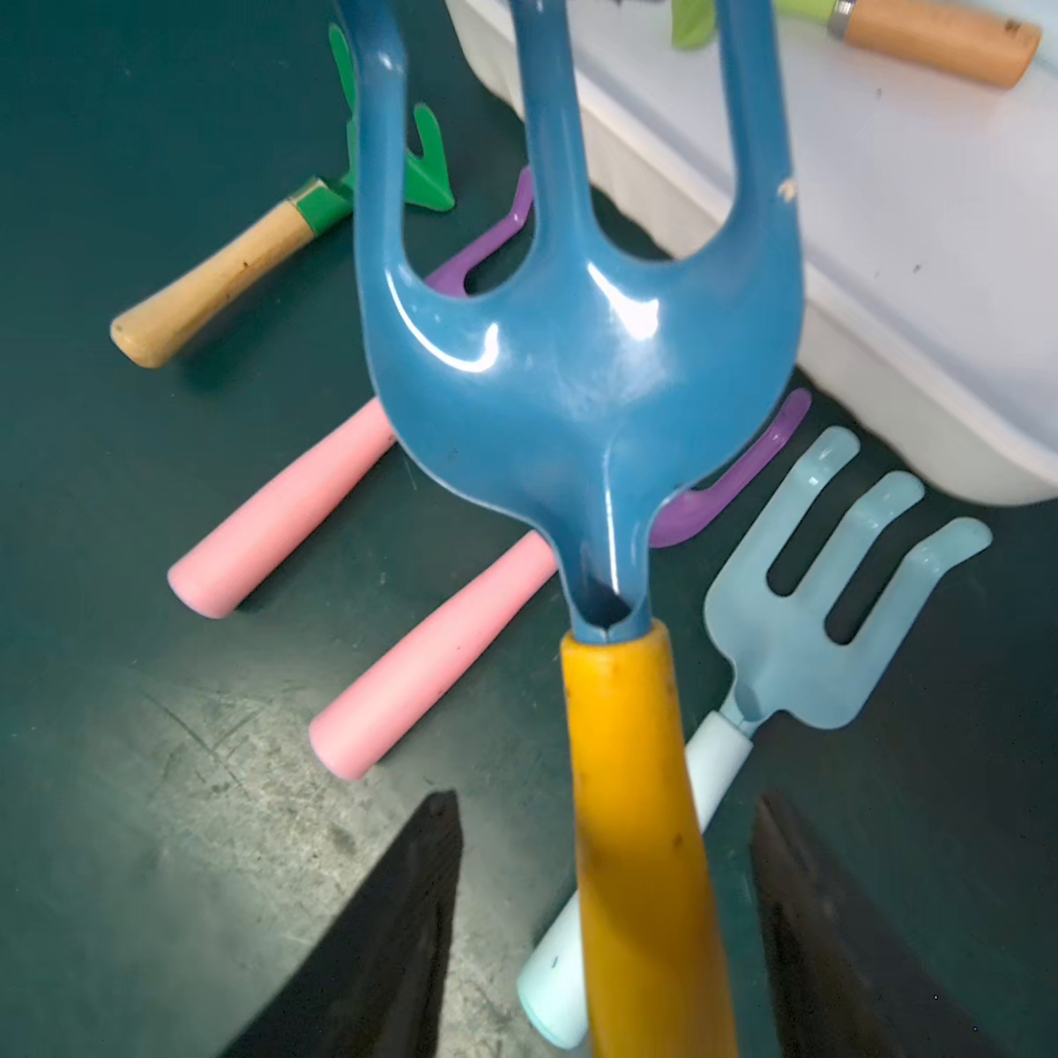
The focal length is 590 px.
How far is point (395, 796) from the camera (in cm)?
22.0
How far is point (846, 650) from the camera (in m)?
0.224
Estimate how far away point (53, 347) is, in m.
0.274
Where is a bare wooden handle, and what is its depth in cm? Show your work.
Location: (160, 324)
Edges: (124, 352), (308, 223)
Apparent size = √((308 − 124)² + (352 − 223)²) = 225 px
Actual size ≈ 9.0 cm
Depth = focal length × actual size ÷ apparent size = 590 × 9.0 ÷ 225 = 23.6 cm
